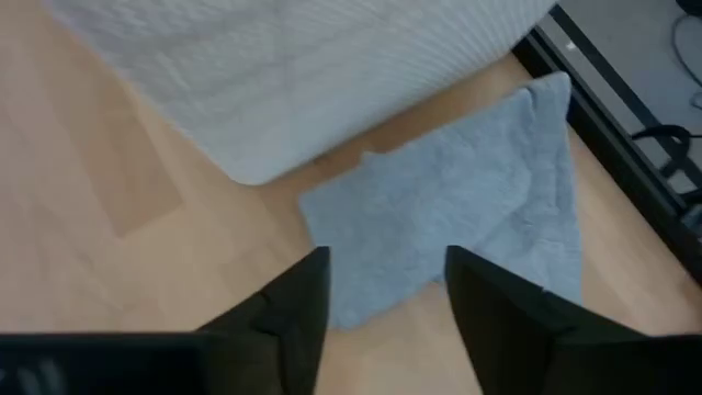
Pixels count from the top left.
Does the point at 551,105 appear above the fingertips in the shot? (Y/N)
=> Y
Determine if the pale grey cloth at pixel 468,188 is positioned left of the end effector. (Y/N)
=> N
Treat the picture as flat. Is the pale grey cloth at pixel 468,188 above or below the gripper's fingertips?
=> above
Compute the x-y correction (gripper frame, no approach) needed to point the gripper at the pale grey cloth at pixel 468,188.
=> right 7.2cm; down 2.5cm
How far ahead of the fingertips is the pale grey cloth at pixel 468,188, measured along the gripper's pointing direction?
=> 14.3cm
